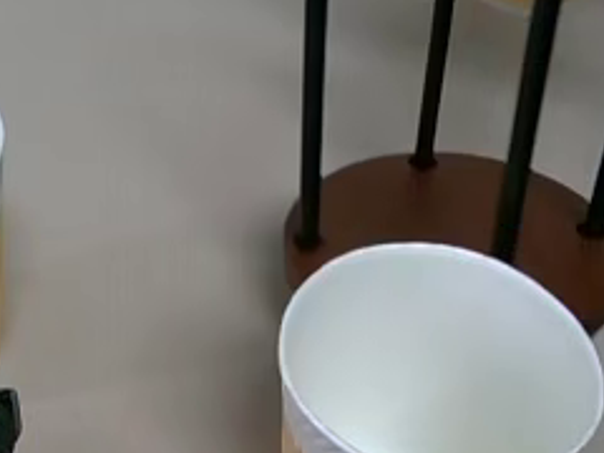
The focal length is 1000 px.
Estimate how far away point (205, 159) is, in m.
0.387
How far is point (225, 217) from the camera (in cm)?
36.8
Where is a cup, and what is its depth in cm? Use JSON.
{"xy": [439, 381], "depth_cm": 25.5}
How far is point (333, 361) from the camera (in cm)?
24.6
